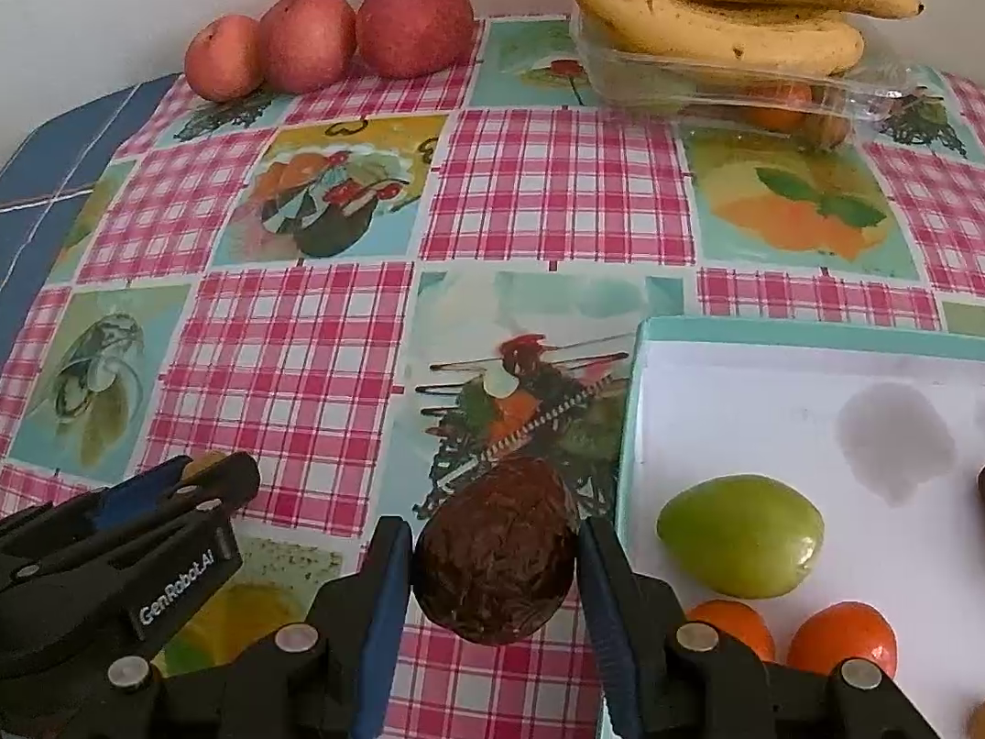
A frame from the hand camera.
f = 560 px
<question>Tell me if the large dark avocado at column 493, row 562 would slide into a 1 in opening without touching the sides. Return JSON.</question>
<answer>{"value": false}</answer>
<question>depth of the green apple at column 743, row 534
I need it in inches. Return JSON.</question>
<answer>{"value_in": 5.9}</answer>
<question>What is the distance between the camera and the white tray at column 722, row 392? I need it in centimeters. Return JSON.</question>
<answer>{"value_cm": 20.1}</answer>
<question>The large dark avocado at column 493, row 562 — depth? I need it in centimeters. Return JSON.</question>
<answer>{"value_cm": 11.2}</answer>
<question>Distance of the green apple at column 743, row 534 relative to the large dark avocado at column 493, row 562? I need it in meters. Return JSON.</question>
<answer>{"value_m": 0.082}</answer>
